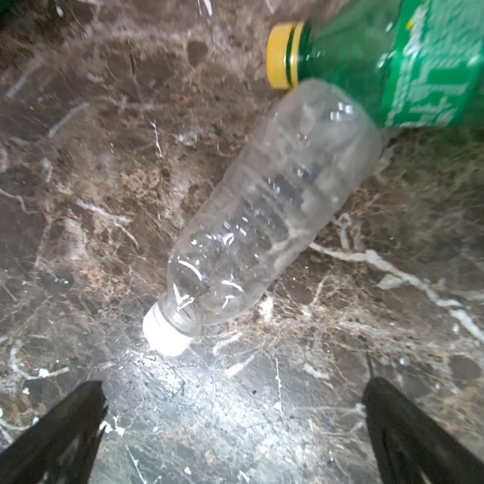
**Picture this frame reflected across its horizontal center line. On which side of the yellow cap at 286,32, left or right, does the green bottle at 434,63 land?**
right

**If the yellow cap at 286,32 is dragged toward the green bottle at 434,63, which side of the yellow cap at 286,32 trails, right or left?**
left

